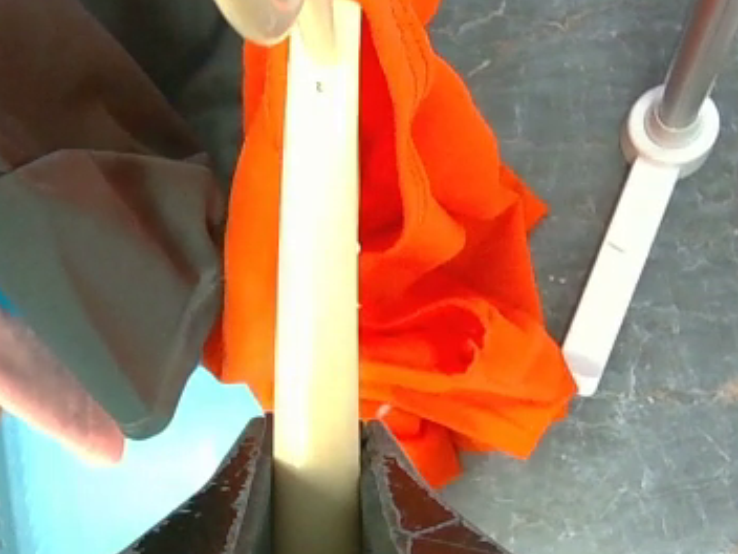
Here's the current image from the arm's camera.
1. What's the depth of pixel [550, 105] in this frame? A rough figure will do.
~0.59 meters
2. Need to know the nearer one: pixel [317, 164] or pixel [686, 103].
pixel [317, 164]
3. I want to know how far pixel [638, 259] is from the camera. A rough figure will do.
~0.54 meters
4. From pixel [638, 259], how far is pixel [141, 403]? A rough figure will do.
~0.34 meters
5. Which is farther away in this picture, pixel [177, 500] or pixel [141, 403]?
pixel [177, 500]
